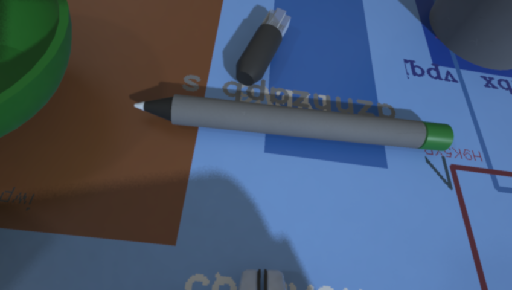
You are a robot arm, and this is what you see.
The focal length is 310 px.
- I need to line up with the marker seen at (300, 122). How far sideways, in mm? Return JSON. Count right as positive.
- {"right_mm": 15}
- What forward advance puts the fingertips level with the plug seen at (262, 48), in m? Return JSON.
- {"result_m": 0.084}
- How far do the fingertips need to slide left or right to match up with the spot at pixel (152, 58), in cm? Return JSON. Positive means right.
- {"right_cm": -5.5}
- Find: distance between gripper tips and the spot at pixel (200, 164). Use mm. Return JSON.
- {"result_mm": 49}
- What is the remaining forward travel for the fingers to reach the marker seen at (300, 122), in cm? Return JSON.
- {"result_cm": 5.1}
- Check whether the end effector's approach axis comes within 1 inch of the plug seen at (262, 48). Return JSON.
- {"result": false}
